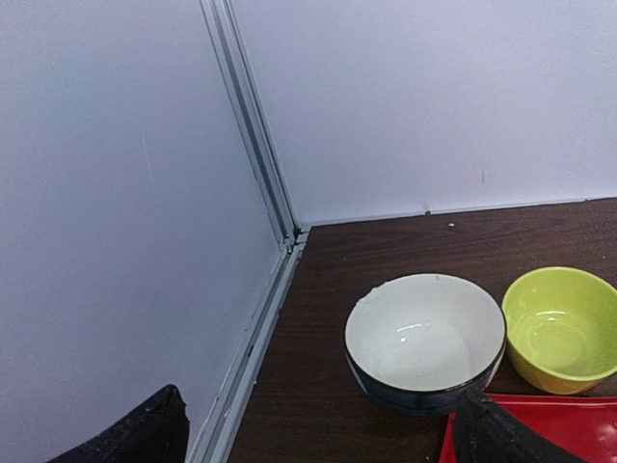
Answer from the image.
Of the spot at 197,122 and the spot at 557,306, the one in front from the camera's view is the spot at 557,306.
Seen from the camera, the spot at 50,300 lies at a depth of 6 in.
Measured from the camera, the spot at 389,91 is 16 in away.
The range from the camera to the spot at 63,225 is 7 in.
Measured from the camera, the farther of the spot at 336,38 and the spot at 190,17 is the spot at 336,38.
